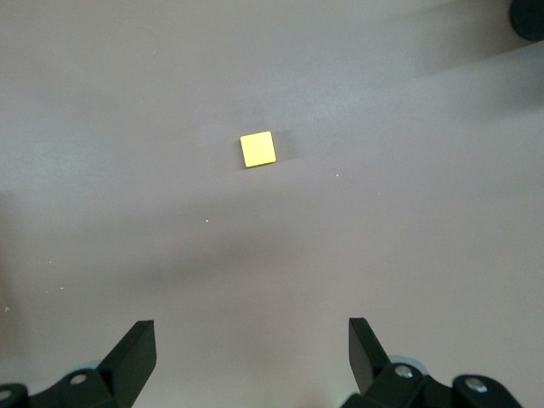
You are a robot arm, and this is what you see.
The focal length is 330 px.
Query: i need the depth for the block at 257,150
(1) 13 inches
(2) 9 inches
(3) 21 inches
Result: (3)
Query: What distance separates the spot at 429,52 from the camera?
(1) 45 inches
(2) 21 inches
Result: (2)
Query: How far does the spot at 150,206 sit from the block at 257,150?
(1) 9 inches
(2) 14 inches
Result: (1)
